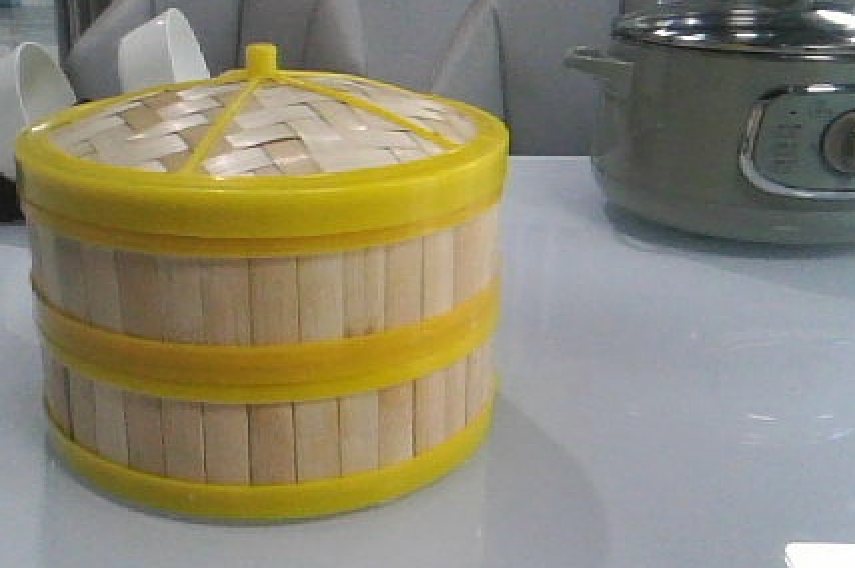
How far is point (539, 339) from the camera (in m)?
0.571
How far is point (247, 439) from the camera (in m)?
0.387
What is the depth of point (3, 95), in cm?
73.4
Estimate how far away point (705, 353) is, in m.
0.553
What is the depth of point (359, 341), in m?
0.380
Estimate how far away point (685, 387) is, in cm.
51.7
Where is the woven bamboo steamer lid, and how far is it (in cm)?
(261, 153), 37.8 cm
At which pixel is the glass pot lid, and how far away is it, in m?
(789, 7), 0.696 m
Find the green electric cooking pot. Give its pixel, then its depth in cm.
(791, 109), 62.8 cm
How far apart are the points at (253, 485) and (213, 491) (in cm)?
1.7
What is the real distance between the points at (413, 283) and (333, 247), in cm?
4.0
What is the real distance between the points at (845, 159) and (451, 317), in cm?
37.1
